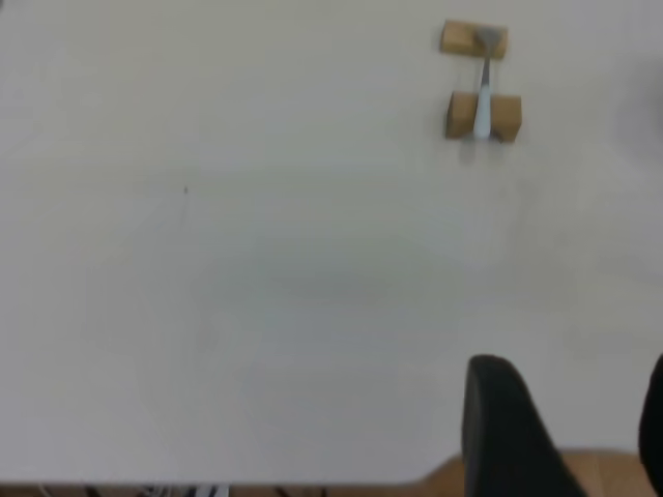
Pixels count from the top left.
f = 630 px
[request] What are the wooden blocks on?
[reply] The wooden blocks are on a white table.
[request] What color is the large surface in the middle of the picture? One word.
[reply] White
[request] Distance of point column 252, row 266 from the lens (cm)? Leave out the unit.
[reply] 52.3
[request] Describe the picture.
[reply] A light-colored utensil rests across two wooden blocks on a white table, with dark gripper fingers at the lower right.
